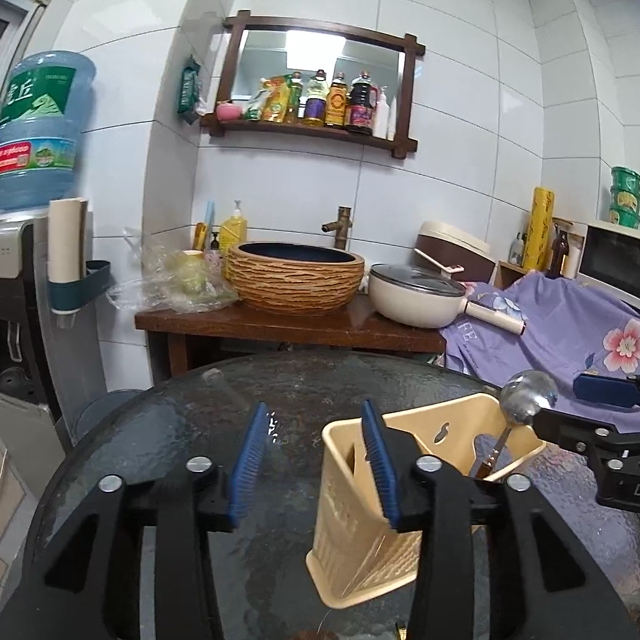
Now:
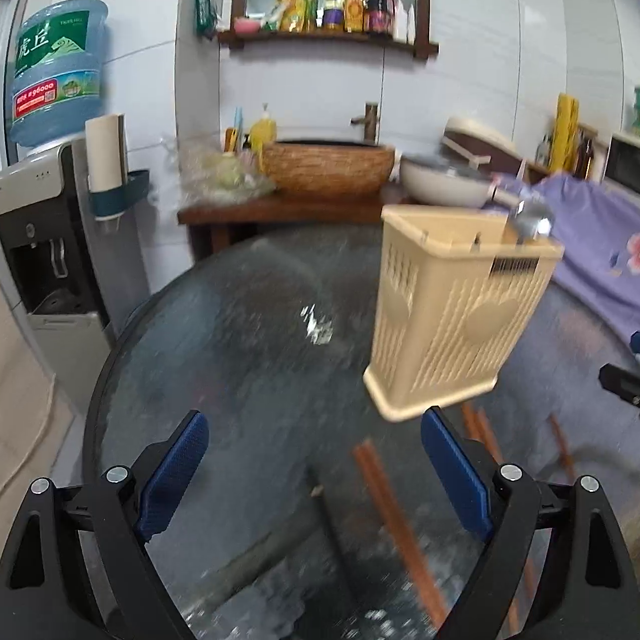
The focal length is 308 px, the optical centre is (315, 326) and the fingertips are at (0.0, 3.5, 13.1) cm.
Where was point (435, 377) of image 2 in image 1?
[382, 571]
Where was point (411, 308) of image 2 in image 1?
[351, 544]
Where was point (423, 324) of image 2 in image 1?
[364, 557]
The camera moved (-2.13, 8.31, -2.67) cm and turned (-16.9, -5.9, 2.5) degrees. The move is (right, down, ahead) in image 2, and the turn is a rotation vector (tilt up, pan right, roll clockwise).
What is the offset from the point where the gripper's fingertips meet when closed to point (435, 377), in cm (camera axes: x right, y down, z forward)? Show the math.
In image 1: (382, 571)
Lens distortion: too large to triangulate
Depth by eye ≈ 23.0 cm
Right of the camera ≈ 9.6 cm
Down from the camera ≈ 4.1 cm
From the fingertips = (right, down, depth) - fingertips = (9.6, 4.1, 23.0) - (0.0, 3.5, 13.1) = (9.6, 0.6, 9.9) cm
If I closed now, would that point be between the fingertips? no
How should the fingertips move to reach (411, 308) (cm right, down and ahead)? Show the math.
In image 1: (351, 544)
Lens distortion: too large to triangulate
Depth by eye ≈ 18.6 cm
Right of the camera ≈ 6.0 cm
Down from the camera ≈ -1.1 cm
From the fingertips = (right, down, depth) - fingertips = (6.0, -1.1, 18.6) - (0.0, 3.5, 13.1) = (6.0, -4.6, 5.5) cm
If I closed now, would that point be between the fingertips? no
